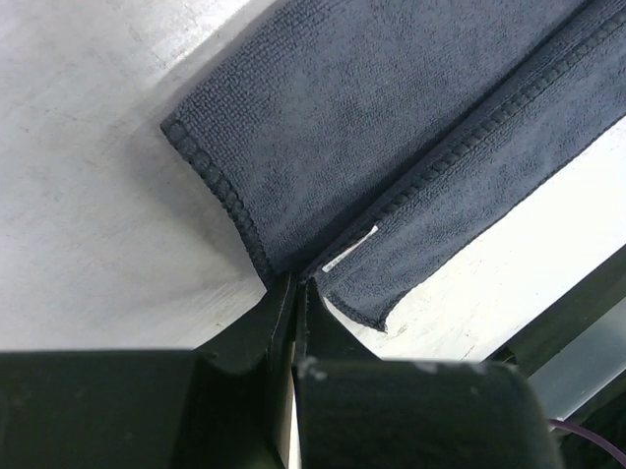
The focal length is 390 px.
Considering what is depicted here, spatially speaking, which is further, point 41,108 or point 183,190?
point 183,190

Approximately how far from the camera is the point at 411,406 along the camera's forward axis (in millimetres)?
30

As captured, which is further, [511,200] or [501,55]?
[511,200]

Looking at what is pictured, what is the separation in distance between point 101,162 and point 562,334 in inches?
18.28

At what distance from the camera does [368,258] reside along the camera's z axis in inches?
6.60

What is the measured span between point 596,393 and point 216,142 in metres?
1.01

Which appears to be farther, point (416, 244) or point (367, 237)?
point (416, 244)

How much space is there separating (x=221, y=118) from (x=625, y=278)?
1.540 feet

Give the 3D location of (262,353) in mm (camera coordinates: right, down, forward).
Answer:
(-10, 23, 74)

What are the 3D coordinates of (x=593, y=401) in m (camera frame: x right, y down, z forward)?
(0.627, 0.374, 0.854)

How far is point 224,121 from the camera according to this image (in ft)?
0.37

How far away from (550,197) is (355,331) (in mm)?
143

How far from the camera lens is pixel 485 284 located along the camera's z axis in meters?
0.26

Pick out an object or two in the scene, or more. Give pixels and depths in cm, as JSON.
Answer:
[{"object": "small white tag", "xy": [349, 250], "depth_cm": 15.7}]

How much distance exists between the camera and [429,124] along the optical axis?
0.15m

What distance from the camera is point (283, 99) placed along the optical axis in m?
0.12

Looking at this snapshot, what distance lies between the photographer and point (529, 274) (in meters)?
0.28

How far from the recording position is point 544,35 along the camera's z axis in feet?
0.51
